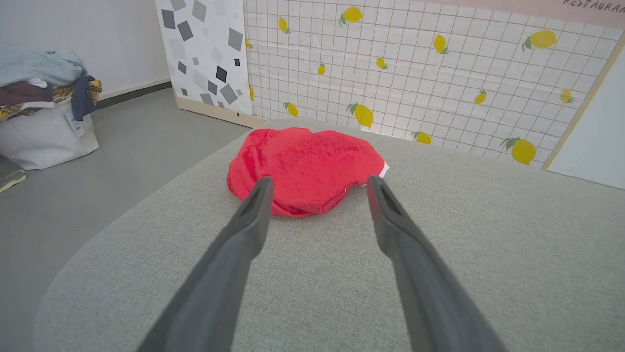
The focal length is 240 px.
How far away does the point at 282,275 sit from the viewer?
22.3 centimetres

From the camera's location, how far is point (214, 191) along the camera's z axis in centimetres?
32.0

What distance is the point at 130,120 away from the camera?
4.344ft

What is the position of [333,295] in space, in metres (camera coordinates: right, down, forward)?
(0.020, 0.115, 0.210)

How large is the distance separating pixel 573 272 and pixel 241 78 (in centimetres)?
120.5

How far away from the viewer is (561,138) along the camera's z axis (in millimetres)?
756

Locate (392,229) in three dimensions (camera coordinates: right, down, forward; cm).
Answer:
(2.8, 2.2, 8.2)

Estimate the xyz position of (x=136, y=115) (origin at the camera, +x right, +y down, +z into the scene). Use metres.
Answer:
(-1.019, -0.296, 1.369)

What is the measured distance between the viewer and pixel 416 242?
0.074m

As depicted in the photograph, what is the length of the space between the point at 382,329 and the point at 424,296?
16.7 cm

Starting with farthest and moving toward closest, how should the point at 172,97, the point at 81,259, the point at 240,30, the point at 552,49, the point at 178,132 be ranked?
the point at 172,97
the point at 178,132
the point at 240,30
the point at 552,49
the point at 81,259

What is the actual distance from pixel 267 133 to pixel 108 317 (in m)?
0.254

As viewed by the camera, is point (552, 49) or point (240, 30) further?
point (240, 30)

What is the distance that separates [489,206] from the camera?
307 mm

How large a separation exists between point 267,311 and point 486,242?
0.240m

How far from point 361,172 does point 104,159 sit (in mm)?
1195

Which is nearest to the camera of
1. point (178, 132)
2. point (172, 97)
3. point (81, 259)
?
point (81, 259)

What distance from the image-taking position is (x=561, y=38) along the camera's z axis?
2.115ft

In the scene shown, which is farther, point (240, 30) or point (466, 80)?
point (240, 30)

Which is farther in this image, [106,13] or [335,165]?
[106,13]

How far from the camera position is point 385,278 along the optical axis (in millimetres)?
222

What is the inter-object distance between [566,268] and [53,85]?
1.433 m

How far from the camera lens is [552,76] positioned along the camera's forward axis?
69.3 centimetres
